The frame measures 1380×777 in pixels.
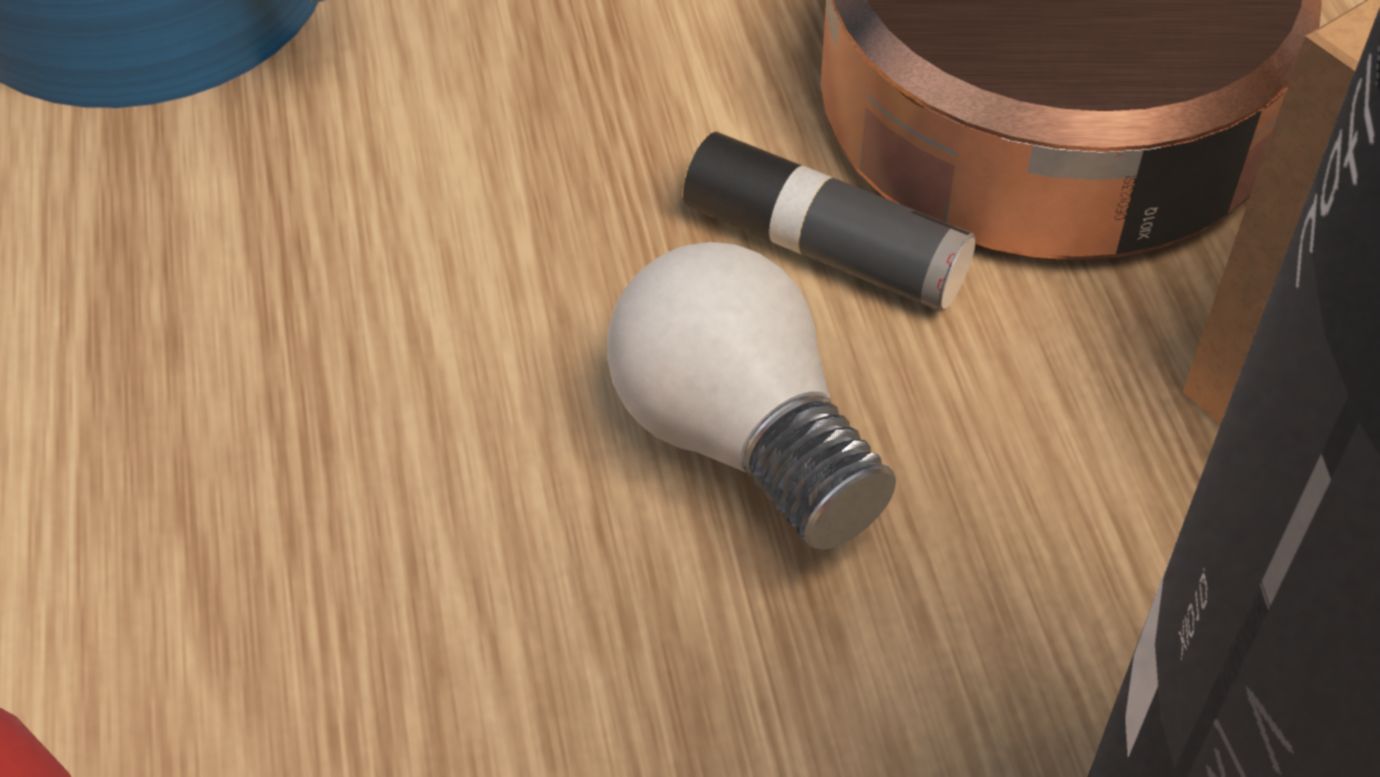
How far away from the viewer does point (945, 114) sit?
0.29m

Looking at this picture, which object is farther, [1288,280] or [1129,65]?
[1129,65]

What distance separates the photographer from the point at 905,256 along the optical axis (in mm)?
298

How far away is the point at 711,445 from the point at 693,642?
0.03 metres

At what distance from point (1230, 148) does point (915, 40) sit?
55 mm

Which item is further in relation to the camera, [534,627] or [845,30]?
[845,30]

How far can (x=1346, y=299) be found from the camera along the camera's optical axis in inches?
4.69

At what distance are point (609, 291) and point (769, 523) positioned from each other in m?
0.06

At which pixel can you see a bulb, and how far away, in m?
(744, 385), 0.263 m

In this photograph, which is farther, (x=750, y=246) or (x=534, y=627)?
(x=750, y=246)

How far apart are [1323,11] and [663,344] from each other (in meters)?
0.17

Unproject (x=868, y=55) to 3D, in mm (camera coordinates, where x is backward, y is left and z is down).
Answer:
(-299, -30, -56)

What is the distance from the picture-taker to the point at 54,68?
1.088ft

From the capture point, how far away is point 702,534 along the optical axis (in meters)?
0.28

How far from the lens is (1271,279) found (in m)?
0.26

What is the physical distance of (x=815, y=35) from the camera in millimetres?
349

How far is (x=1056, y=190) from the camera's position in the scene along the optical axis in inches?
11.60

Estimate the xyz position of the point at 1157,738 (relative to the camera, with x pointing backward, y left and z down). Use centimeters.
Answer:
(-17.0, -4.4, 3.3)
